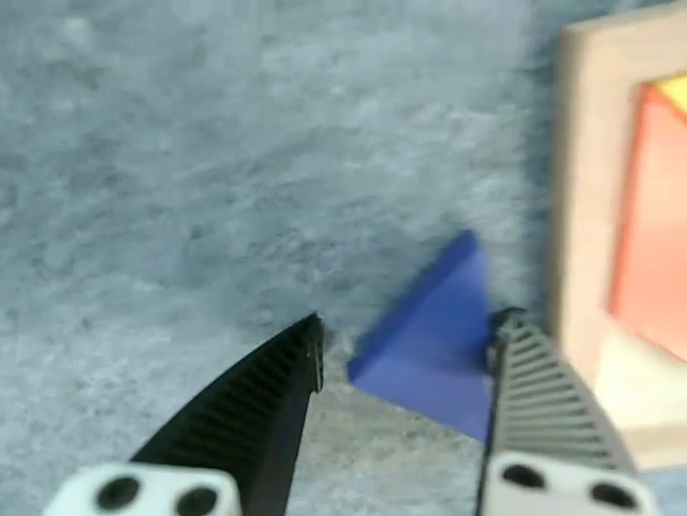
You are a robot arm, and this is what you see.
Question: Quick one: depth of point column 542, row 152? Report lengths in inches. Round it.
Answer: Its depth is about 4in.

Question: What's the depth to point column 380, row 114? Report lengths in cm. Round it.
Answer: Maybe 9cm.

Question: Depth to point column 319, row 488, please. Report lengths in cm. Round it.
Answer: It's about 15cm away.

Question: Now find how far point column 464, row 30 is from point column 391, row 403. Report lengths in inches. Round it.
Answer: About 3in, straight-line.

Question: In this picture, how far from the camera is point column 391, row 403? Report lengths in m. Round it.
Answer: It's 0.12m away.

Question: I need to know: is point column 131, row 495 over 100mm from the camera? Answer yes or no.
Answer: No.

